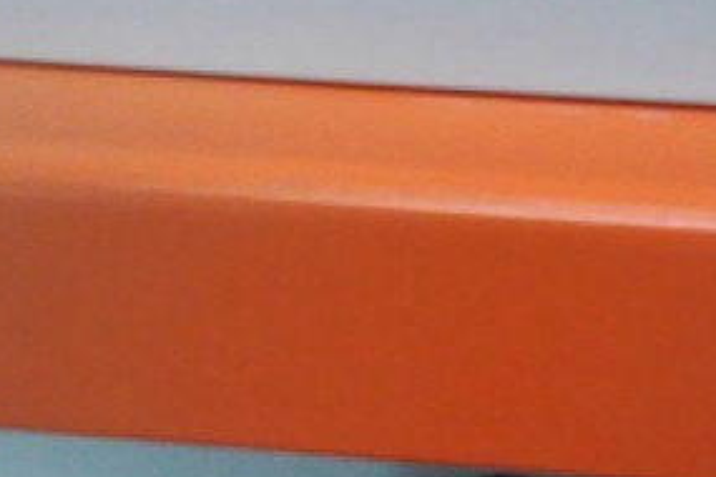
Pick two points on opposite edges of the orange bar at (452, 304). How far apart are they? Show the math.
Actual span ≈ 2.9 cm
Edges: (443, 461), (466, 98)
Span in the image = √((466 - 443)² + (461 - 98)²) = 364 px
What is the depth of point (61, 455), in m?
0.126
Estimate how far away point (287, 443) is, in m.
0.093
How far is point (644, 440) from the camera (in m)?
0.089
